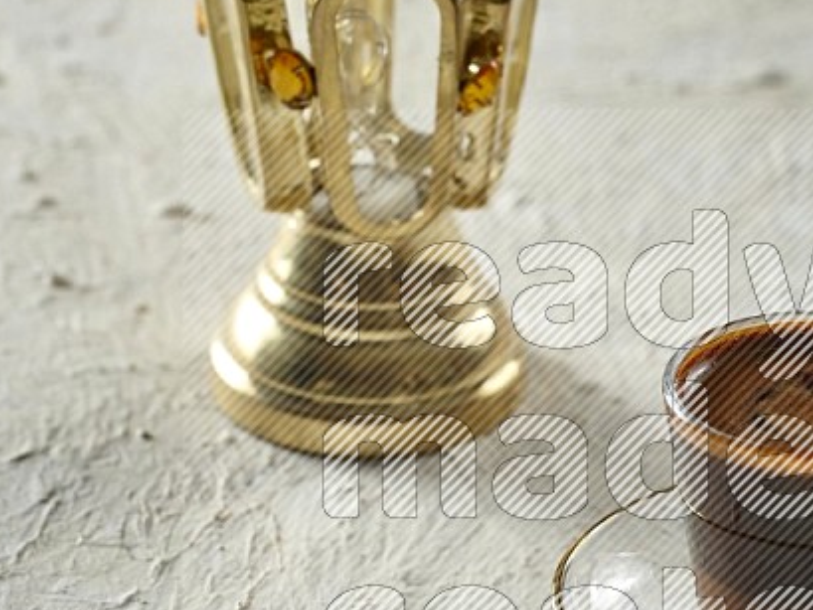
[request] I'm curious how long the lantern base is. Roughly is fine.
[reply] 73 millimetres
[request] How far is the golden lantern from where the picture was taken? Roughly is fine.
[reply] 940 millimetres
